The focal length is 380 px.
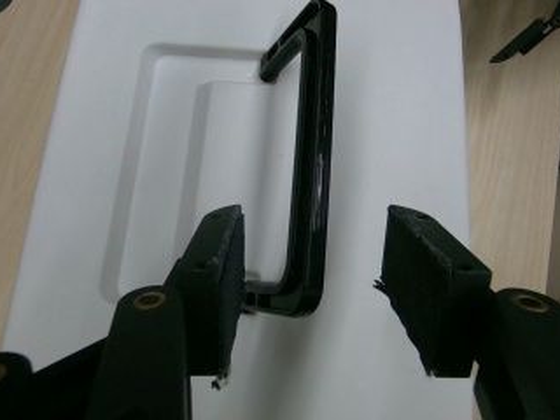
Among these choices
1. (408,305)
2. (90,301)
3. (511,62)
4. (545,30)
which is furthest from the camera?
(511,62)

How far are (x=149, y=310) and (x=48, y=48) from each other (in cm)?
35.1

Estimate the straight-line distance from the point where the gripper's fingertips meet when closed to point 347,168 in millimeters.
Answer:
59

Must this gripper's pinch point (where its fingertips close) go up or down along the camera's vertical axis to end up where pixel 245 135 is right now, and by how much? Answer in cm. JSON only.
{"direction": "up", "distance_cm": 4.1}

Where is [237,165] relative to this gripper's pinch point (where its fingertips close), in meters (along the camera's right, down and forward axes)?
(-0.029, -0.027, 0.053)

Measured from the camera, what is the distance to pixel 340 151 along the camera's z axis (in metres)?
0.17

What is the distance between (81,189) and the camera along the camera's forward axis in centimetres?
16.8

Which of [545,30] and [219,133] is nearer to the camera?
[219,133]

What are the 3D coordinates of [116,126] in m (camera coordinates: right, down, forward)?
(-0.075, -0.038, 0.173)

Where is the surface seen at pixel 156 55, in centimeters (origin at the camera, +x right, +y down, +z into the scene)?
(-5.9, -7.4, 18.1)

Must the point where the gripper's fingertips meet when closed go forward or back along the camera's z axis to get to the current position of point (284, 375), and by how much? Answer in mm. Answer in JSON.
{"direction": "forward", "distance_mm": 32}

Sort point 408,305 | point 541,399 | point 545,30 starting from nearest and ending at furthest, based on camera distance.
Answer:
point 541,399
point 408,305
point 545,30

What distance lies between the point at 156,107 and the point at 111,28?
0.148ft

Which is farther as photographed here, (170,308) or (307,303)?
(307,303)

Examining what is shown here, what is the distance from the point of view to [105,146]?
0.563 ft

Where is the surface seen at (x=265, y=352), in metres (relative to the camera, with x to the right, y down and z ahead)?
(-0.006, 0.054, 0.144)

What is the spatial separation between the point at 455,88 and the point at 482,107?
177 mm

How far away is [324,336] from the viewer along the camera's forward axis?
148 millimetres

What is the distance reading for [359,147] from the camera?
0.17 m

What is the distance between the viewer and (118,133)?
172mm

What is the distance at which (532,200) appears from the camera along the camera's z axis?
30.4cm

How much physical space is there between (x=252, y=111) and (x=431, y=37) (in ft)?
0.30

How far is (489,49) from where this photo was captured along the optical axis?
33.2 centimetres

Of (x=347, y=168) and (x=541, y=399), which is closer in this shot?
(x=541, y=399)

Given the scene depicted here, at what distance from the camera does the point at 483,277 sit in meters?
0.07

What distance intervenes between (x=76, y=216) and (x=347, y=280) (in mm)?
119

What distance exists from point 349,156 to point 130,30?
120mm
